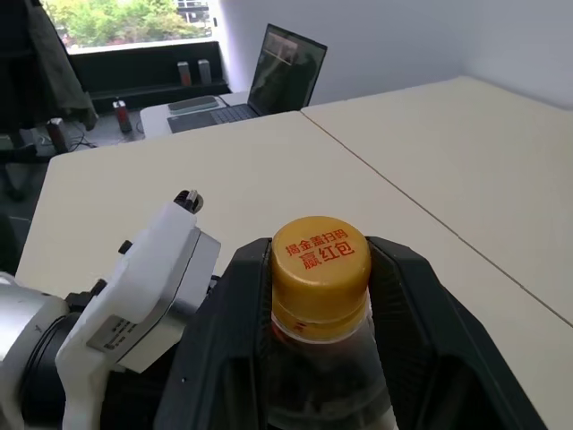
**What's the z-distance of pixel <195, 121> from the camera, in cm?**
91.8 cm.

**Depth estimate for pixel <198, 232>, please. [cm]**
12.3 cm.

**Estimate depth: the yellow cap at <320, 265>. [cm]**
8.5 cm.

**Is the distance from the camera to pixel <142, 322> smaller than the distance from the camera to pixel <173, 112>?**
Yes.

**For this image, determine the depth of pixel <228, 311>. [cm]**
6.5 cm.

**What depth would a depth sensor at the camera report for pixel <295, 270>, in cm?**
8.4 cm.

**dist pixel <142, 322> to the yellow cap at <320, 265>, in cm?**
5.4 cm.

